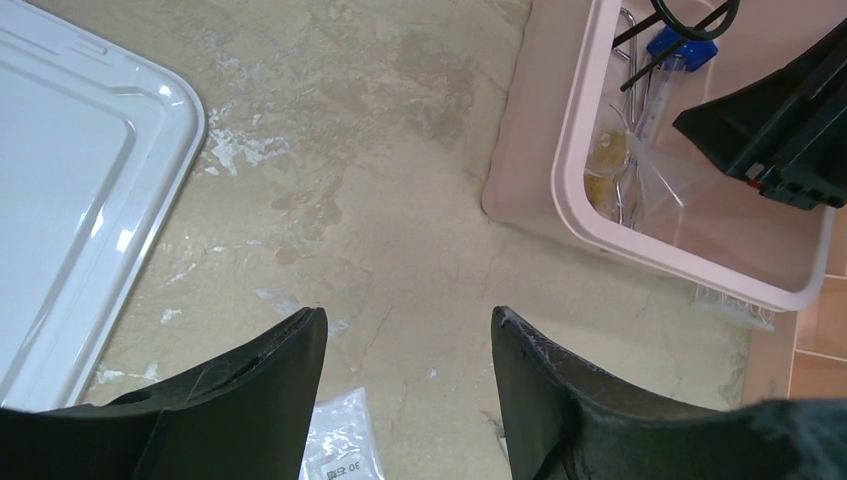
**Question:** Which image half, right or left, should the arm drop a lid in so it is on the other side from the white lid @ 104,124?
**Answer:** right

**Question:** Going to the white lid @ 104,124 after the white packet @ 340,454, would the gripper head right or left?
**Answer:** left

